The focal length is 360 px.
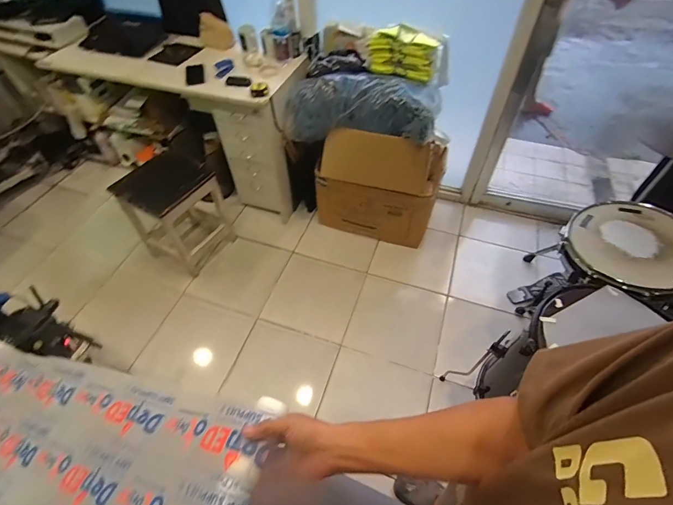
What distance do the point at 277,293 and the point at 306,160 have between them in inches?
24.31

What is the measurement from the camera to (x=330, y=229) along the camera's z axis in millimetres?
1825

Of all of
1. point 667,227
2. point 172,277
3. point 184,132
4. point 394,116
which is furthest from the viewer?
point 184,132

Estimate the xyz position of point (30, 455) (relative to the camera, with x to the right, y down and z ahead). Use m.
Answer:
(-0.525, 0.349, 0.611)

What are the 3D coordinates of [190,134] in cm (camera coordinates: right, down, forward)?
(-76.2, -61.7, 185.8)

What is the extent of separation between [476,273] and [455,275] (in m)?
0.098

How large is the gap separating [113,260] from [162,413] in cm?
129.2

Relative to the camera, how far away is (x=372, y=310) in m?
1.558

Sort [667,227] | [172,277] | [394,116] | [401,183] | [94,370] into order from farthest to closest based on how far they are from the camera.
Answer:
[172,277], [401,183], [394,116], [667,227], [94,370]

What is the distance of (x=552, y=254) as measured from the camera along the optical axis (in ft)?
5.361

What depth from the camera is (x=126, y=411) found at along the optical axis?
1.967 ft

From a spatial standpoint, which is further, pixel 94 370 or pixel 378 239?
pixel 378 239

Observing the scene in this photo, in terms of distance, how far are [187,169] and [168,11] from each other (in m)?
0.803

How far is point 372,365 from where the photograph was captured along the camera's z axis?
1.468 m

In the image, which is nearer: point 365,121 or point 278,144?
point 365,121

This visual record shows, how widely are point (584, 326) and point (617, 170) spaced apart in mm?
1862

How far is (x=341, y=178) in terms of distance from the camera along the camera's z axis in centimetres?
158.4

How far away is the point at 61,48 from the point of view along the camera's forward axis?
1664 mm

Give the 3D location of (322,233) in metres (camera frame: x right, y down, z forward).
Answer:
(-0.070, -0.097, 1.843)

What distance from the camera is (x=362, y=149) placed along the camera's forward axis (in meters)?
1.456

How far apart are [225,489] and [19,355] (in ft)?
2.541

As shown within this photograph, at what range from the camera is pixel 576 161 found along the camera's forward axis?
7.222 feet

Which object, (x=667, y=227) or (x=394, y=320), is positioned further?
(x=394, y=320)
